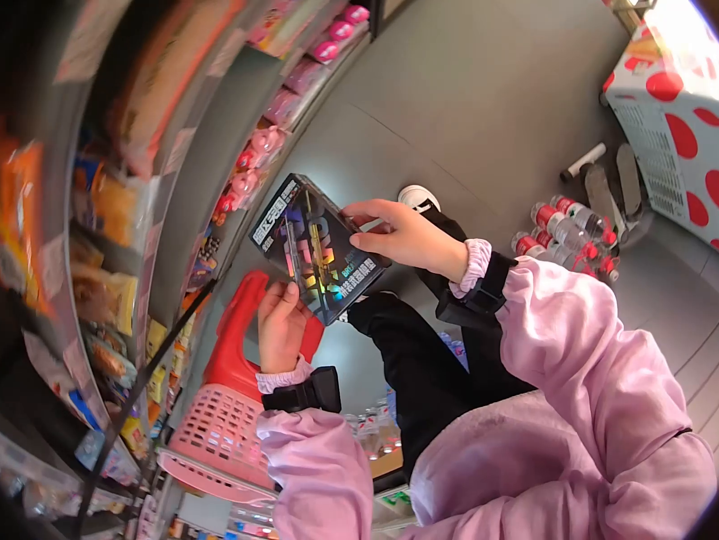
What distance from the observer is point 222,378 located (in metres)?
0.638

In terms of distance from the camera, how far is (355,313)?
934 millimetres

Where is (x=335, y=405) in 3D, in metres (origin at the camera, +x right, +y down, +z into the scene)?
(-0.031, 0.177, 0.331)

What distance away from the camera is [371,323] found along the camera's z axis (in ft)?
2.796

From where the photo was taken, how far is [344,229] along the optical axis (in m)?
0.310

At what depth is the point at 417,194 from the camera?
0.766 metres

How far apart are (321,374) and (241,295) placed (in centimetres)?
65.2

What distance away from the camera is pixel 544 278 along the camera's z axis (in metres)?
0.215

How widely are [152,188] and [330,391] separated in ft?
1.089

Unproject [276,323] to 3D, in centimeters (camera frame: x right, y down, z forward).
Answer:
(-10.3, 6.6, 32.9)

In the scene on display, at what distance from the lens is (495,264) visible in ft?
0.766

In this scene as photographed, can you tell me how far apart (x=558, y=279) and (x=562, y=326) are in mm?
58

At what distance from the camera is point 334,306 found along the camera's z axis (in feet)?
1.095

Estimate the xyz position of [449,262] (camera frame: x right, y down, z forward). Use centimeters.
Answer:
(8.2, -0.6, 24.4)

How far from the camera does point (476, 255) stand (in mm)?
234
